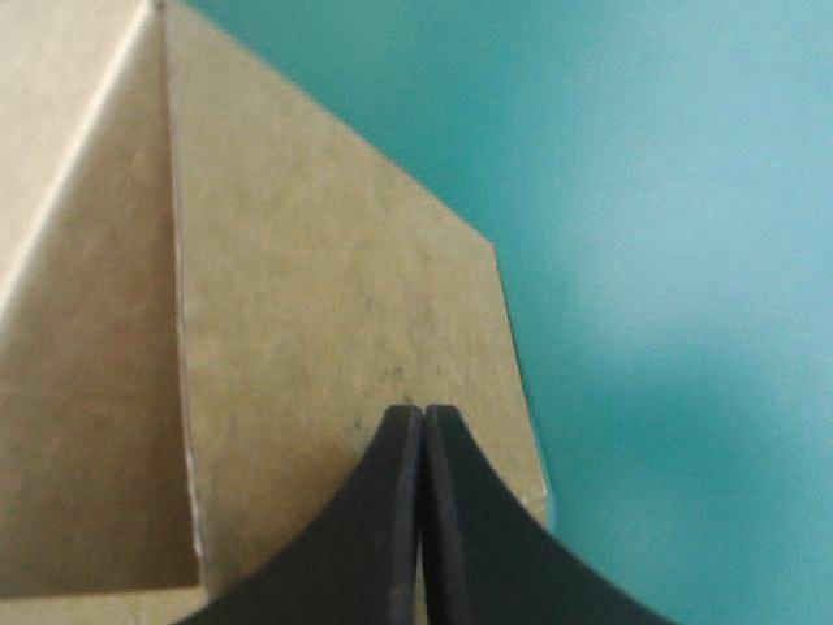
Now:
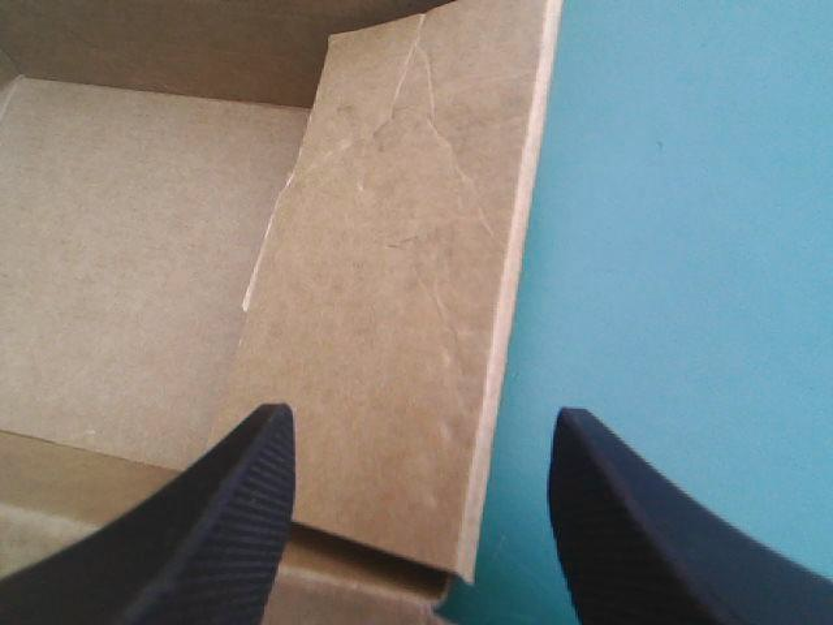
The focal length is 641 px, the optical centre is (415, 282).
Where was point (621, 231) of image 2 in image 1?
[529, 40]
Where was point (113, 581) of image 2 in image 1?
on the gripper
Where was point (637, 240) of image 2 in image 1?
[544, 48]
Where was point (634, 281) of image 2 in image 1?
[538, 94]
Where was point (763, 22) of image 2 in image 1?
out of view
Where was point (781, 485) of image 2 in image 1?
[672, 289]
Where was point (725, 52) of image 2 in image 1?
out of view
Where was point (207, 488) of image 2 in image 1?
on the gripper
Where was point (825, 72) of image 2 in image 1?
out of view
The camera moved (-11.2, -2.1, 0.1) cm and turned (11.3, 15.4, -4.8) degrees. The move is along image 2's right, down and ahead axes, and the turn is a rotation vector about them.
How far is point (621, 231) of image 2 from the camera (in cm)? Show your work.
Same point in image 1: (529, 40)
Lens distortion: small
Without the rotation = (529, 40) rotated by (-11.3, -15.4, 4.8) degrees = (367, 181)
Parallax in x = 367 - 621 = -254 px
Pixels from centre = 367 - 415 = -48 px
Depth = (focal length · move right - pixels from centre · move ahead) / parallax = (641 · (-11.2) - (-48) · 0.1) / (-254) = (-7179.2 - (-4.8)) / (-254) = -7174.4 / (-254) = 28.2 cm
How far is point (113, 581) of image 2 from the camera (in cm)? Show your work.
Same point in image 1: it moves with the camera, so can't triangulate
Depth ≈ 6.6 cm
